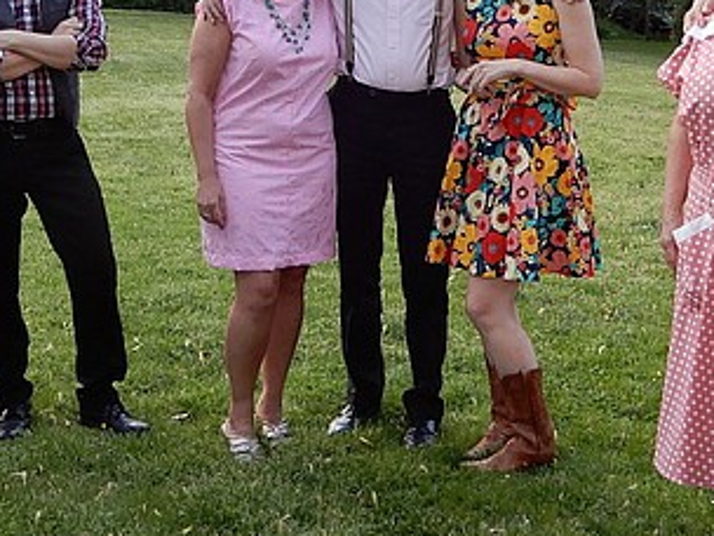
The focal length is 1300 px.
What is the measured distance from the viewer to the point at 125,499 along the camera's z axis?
13.6 ft

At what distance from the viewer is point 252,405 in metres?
4.63

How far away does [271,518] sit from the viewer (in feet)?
13.3

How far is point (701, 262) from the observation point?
139 inches

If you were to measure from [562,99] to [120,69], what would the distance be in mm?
13694

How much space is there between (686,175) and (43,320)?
11.6 feet

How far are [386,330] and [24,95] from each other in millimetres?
2368

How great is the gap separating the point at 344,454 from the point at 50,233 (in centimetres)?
131

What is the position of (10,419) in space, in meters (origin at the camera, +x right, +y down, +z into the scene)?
(-1.25, 0.54, 4.69)

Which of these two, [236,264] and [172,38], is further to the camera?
[172,38]

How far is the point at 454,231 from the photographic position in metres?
4.24

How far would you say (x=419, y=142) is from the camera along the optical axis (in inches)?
172

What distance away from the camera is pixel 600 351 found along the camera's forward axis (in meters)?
5.85

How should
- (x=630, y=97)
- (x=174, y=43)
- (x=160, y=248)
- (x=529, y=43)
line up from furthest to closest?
(x=174, y=43) > (x=630, y=97) > (x=160, y=248) > (x=529, y=43)

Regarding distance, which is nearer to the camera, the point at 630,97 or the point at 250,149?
the point at 250,149

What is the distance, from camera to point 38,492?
4174 millimetres

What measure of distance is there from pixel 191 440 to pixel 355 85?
139 cm

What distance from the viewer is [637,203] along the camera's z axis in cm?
951

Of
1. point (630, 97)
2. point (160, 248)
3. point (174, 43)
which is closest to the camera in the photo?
point (160, 248)

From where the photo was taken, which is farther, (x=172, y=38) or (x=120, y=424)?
(x=172, y=38)

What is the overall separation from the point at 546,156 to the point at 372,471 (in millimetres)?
1205

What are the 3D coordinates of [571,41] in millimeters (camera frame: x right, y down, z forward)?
(669, -706, 4023)

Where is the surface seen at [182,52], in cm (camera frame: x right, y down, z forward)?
(-266, -327, 1953)
